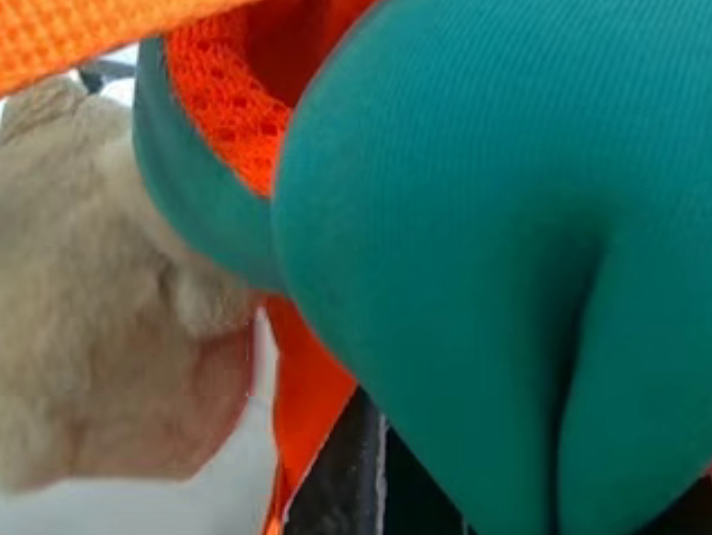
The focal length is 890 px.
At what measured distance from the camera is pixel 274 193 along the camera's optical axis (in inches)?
2.54

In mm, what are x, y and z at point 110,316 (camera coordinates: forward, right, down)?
(158, -43, 8)

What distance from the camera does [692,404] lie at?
0.190ft

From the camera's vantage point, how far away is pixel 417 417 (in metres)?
0.06

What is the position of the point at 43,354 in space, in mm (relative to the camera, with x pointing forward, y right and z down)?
(157, -53, 15)

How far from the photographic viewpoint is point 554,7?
0.193 ft

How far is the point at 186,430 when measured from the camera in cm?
17.4

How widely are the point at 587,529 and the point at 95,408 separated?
0.384 ft

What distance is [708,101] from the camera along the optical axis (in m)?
0.06

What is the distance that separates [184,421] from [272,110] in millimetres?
107

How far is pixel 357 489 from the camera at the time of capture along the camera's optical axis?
0.06 m

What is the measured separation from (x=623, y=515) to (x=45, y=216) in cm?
12.4

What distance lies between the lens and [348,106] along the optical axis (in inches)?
2.37

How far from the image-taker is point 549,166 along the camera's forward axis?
5.6cm

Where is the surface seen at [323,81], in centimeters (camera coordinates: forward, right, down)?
(6.3, -0.2, -1.3)

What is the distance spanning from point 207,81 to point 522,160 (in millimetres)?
33

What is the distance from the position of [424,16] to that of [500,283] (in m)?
0.02
